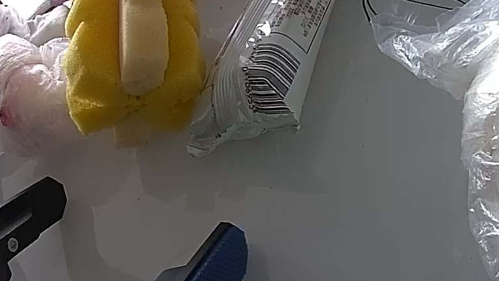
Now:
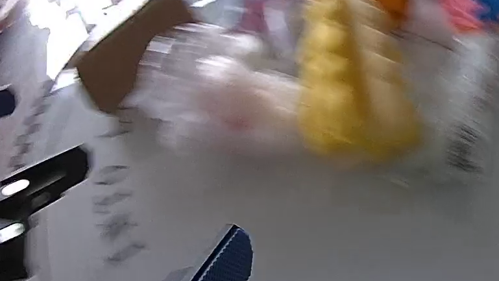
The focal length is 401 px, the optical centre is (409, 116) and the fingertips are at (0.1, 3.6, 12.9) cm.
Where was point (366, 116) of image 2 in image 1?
[119, 61]
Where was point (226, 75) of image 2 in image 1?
[1, 58]
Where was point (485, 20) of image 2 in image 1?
out of view
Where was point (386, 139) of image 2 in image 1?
[153, 88]
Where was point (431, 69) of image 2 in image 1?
out of view
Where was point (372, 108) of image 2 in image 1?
[123, 47]
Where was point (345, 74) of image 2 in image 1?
[84, 9]
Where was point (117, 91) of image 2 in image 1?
out of view
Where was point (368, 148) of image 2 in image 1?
[140, 108]
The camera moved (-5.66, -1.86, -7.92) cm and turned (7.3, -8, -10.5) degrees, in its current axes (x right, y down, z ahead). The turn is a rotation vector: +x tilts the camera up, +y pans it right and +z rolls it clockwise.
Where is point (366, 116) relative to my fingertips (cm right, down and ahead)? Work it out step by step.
Match in image 1: (119, 61)
Lens distortion: too large to triangulate
Depth by eye ~ 19.5 cm
Right of the camera = (x - centre x) * depth / focal length = (366 - 409) * 19.5 / 401 = -2.1 cm
Down from the camera = (y - centre y) * depth / focal length = (116 - 116) * 19.5 / 401 = 0.0 cm
Offset = (right, down, depth) - fingertips = (-2.1, 0.0, 19.5) - (0.1, 3.6, 12.9) = (-2.2, -3.6, 6.6) cm
Is that point where the fingertips would close? no
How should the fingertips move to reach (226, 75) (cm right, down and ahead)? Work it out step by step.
Match in image 1: (1, 58)
Lens distortion: too large to triangulate
Depth by eye ~ 20.8 cm
Right of the camera ~ -10.4 cm
Down from the camera ~ -2.3 cm
Offset = (right, down, depth) - fingertips = (-10.4, -2.3, 20.8) - (0.1, 3.6, 12.9) = (-10.5, -5.9, 7.9) cm
Is that point where the fingertips would close? no
